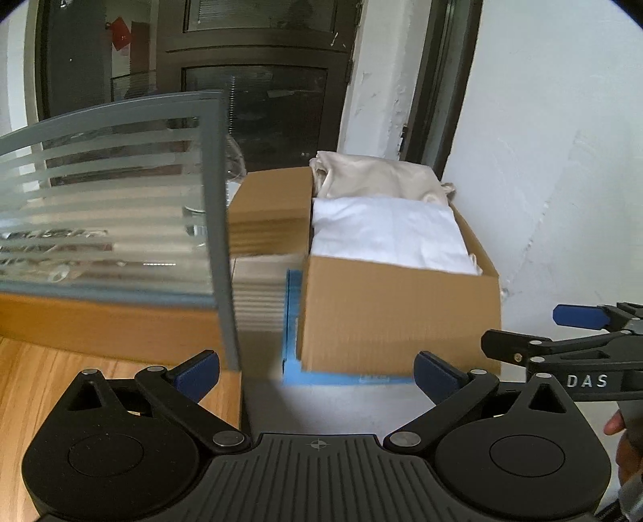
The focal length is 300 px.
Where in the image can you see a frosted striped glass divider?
[121, 193]

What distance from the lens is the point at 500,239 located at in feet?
1.512

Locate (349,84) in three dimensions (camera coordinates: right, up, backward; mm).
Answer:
(118, 700, -936)

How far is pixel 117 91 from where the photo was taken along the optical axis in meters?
0.848

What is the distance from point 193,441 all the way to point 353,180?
1.883 feet

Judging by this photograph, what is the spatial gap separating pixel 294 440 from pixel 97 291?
1.039ft

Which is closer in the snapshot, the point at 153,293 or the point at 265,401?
the point at 153,293

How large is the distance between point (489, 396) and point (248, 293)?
20.67 inches

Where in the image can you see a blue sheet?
(293, 321)

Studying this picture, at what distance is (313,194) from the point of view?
564mm

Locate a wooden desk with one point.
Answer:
(36, 386)

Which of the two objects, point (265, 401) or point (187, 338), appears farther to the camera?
point (265, 401)

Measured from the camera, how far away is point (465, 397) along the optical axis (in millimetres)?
74

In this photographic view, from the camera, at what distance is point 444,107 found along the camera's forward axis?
72.8 centimetres

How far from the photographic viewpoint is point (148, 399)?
0.237 ft

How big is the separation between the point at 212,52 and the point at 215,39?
5.3 centimetres

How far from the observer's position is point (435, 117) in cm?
78.9

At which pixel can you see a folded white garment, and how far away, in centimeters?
[388, 235], 44.1 centimeters

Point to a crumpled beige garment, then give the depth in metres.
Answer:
[378, 177], 0.567 metres

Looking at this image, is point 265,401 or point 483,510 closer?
point 483,510

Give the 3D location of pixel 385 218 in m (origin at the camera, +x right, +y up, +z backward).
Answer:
(0.109, 0.094, -0.468)

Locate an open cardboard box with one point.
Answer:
(398, 317)

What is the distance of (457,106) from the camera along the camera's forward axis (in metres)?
0.581
